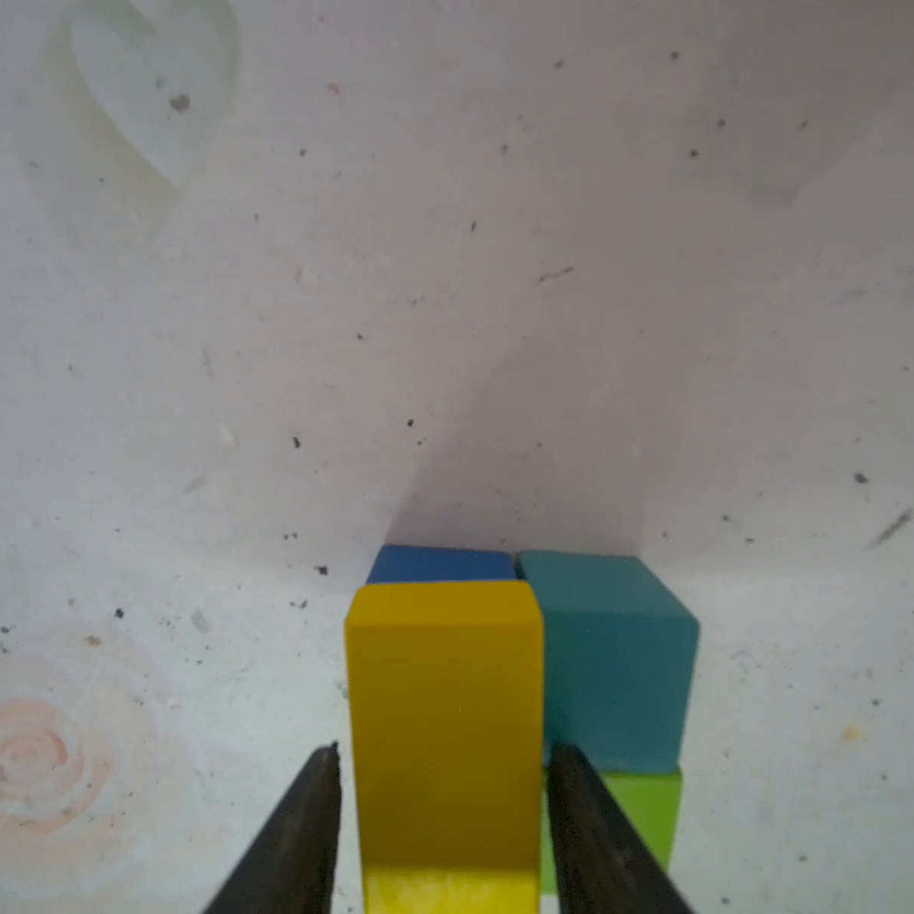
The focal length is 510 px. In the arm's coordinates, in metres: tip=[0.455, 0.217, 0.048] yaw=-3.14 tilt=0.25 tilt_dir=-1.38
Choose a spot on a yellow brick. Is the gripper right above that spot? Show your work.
Yellow brick: at (445, 713)
Going straight down, the gripper lands at: (439, 776)
Error right in the picture ≈ 0.001 m
Error up in the picture ≈ 0.020 m
Picture right, in the arm's axes = (cos(yaw), sin(yaw)) = (cos(-3.14), sin(-3.14)) = (-1.000, -0.002)
Picture up, in the arm's axes = (-sin(yaw), cos(yaw)) = (0.002, -1.000)
Move = error right * picture right + error up * picture up = 0.001 * (-1.000, -0.002) + 0.020 * (0.002, -1.000) = (-0.001, -0.020) m
New position = tip + move = (0.455, 0.217) + (-0.001, -0.020) = (0.454, 0.197) m
Distance to move = sqrt((-0.001)^2 + (-0.020)^2) = 0.02002 m
Lined up (within 0.02 m)? 0.02002 >= 0.02, so no
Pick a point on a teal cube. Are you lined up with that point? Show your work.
Teal cube: at (614, 648)
Going straight down, the gripper lands at: (439, 776)
Error right in the picture ≈ 0.031 m
Error up in the picture ≈ 0.023 m
Picture right, in the arm's axes = (cos(yaw), sin(yaw)) = (cos(-3.14), sin(-3.14)) = (-1.000, -0.002)
Picture up, in the arm's axes = (-sin(yaw), cos(yaw)) = (0.002, -1.000)
Move = error right * picture right + error up * picture up = 0.031 * (-1.000, -0.002) + 0.023 * (0.002, -1.000) = (-0.031, -0.023) m
New position = tip + move = (0.455, 0.217) + (-0.031, -0.023) = (0.424, 0.194) m
Distance to move = sqrt((-0.031)^2 + (-0.023)^2) = 0.039 m
Lined up (within 0.02 m)? 0.039 >= 0.02, so no
